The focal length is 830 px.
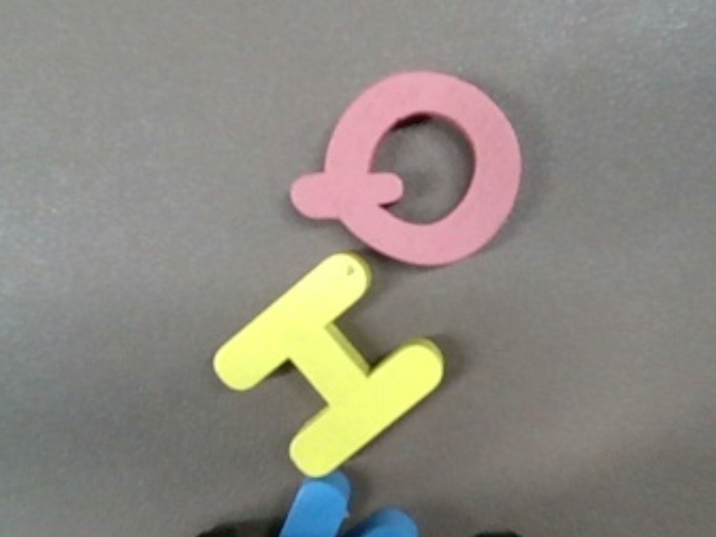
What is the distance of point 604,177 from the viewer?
142mm

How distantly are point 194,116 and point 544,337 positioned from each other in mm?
74

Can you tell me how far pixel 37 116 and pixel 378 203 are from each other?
0.064m

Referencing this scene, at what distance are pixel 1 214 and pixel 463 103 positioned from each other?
0.282 feet

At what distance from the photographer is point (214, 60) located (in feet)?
0.482

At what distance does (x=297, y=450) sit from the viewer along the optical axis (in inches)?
5.72

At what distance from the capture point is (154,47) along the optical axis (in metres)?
0.148

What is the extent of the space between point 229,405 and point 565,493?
64mm

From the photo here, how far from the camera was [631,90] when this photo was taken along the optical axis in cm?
14.0

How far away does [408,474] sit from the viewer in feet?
0.498

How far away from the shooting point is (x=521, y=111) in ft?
0.468

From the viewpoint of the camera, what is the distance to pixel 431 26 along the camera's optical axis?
0.143 meters

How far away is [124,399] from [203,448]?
1.7cm

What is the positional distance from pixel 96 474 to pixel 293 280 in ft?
0.173

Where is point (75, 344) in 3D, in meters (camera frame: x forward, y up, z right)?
(0.155, -0.014, -0.052)

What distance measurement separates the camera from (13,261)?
0.506ft

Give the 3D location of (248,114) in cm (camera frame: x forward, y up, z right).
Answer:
(14.7, 2.7, -1.9)

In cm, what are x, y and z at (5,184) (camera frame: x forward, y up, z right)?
(15.3, 1.5, -6.4)
